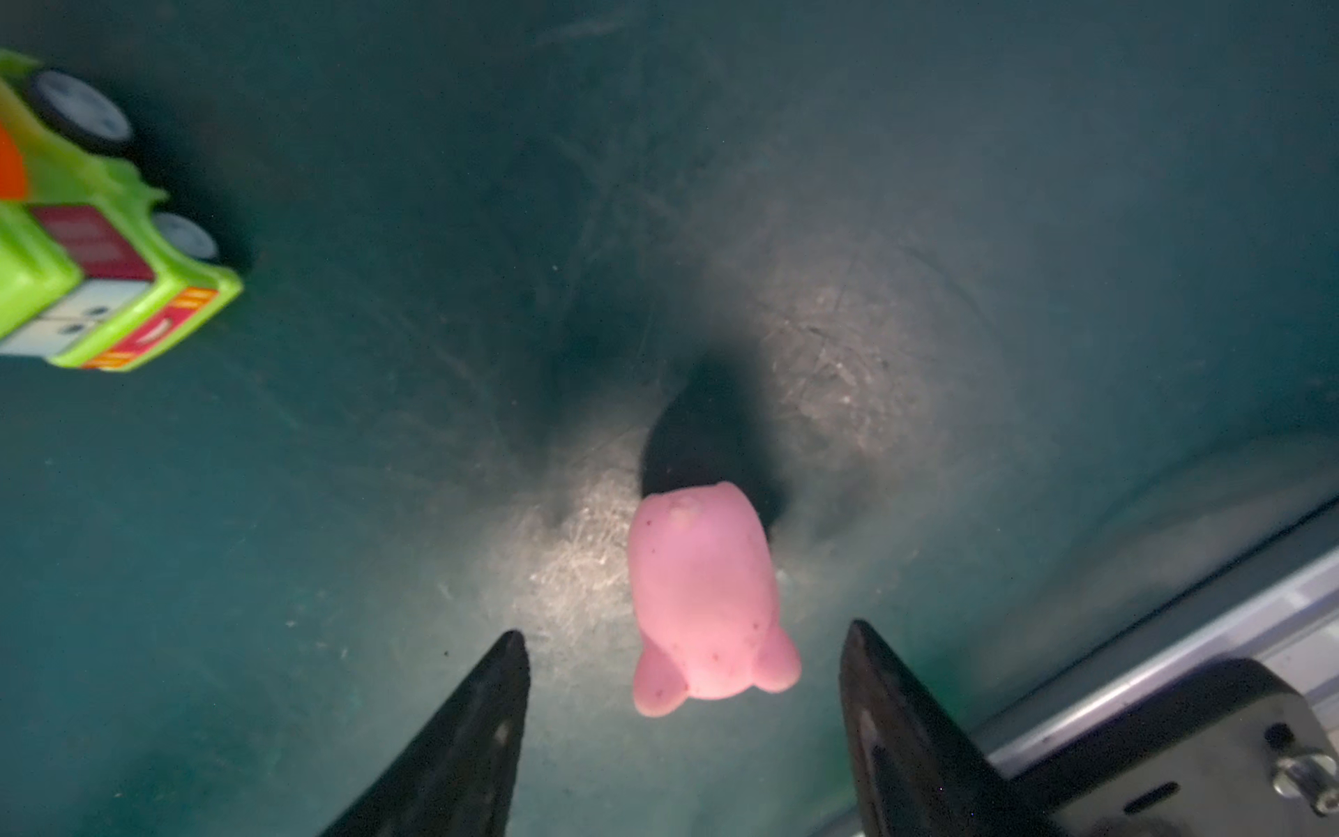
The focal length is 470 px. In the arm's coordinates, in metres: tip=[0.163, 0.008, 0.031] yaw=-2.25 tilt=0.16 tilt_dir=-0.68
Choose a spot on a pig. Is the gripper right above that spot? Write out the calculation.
Pig: at (718, 646)
Going straight down, the gripper lands at: (667, 651)
Offset right in the image ≈ 0.009 m
Offset up in the image ≈ 0.008 m
Image right, in the arm's axes = (cos(yaw), sin(yaw)) = (cos(-2.25), sin(-2.25)) = (-0.628, -0.778)
Image up, in the arm's axes = (-sin(yaw), cos(yaw)) = (0.778, -0.628)
Move = offset right × image right + offset up × image up = 0.009 × (-0.628, -0.778) + 0.008 × (0.778, -0.628) = (0.001, -0.012) m
New position = tip + move = (0.163, 0.008) + (0.001, -0.012) = (0.164, -0.004) m
Length of the move = √(0.001² + (-0.012)²) = 0.012 m
Lined up (within 0.02 m)? 0.012 < 0.02, so yes
